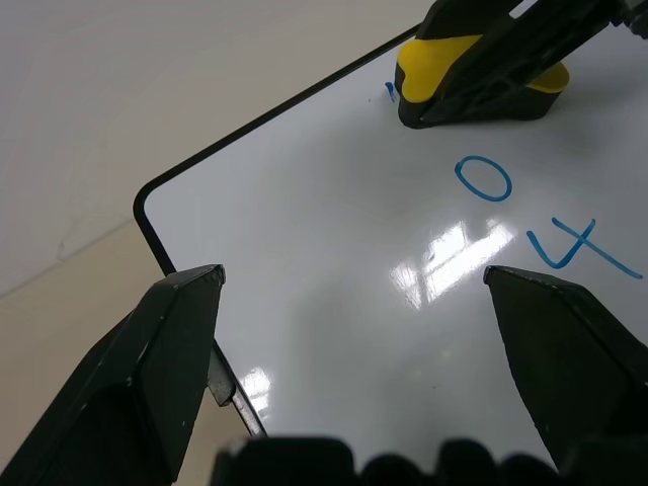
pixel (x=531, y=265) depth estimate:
15.8 cm.
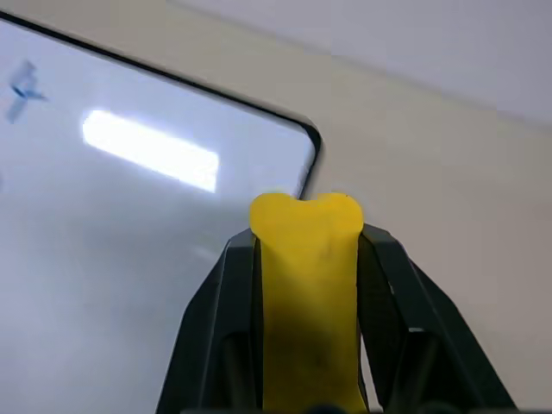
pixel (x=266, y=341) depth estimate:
8.3 cm.
